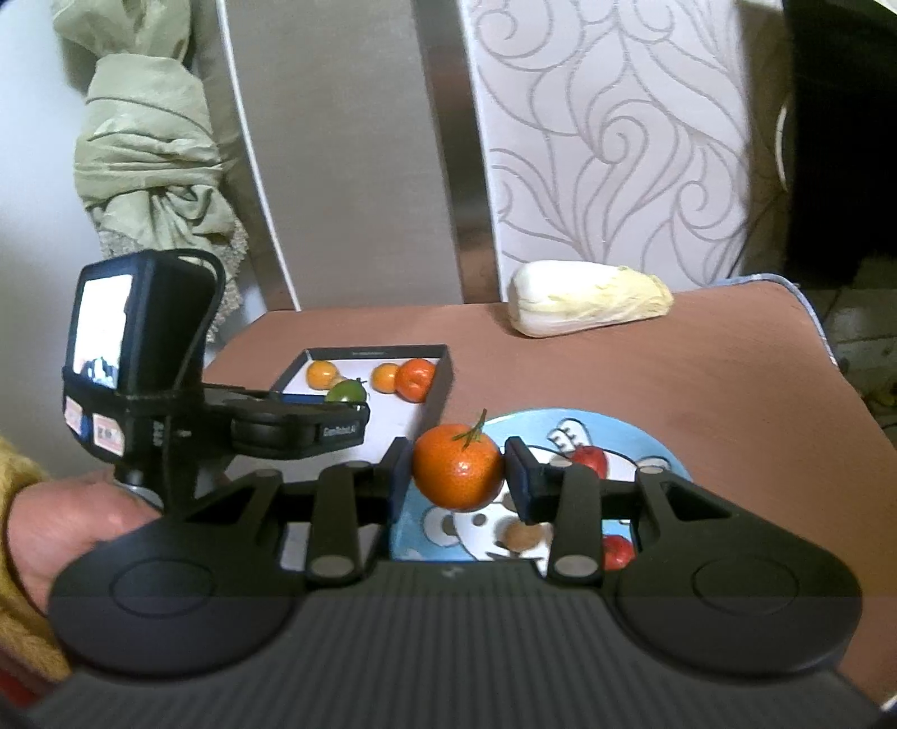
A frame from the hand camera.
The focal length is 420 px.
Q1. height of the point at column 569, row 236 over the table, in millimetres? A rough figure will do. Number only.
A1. 51

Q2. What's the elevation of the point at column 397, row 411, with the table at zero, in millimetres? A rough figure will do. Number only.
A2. 0

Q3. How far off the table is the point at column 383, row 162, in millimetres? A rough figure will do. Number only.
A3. 201

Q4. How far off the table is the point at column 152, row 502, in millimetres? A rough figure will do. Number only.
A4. 153

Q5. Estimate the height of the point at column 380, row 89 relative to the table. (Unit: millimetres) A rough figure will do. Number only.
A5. 303

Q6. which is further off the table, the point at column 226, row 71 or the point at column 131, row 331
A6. point at column 226, row 71

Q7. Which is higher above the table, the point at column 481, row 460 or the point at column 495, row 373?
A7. point at column 481, row 460

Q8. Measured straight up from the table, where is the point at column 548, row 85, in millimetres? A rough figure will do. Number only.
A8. 279

